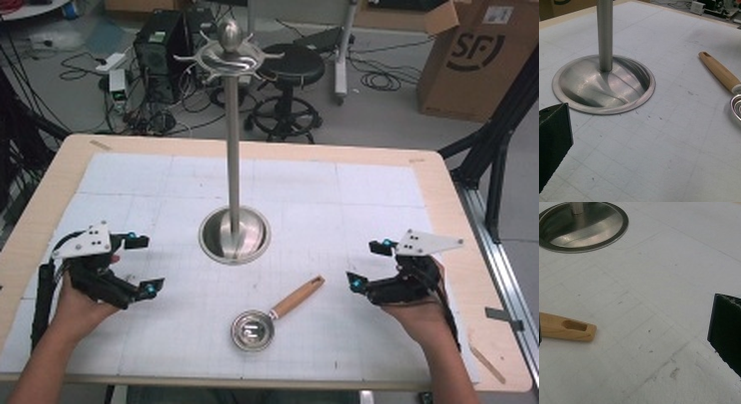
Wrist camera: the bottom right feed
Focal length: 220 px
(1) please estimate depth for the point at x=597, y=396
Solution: About 15.9 cm.
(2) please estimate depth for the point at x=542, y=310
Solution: About 20.5 cm.
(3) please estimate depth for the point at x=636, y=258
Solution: About 26.7 cm.
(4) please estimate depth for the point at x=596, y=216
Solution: About 31.1 cm.
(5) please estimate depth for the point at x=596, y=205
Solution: About 33.5 cm.
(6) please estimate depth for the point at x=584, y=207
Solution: About 31.3 cm.
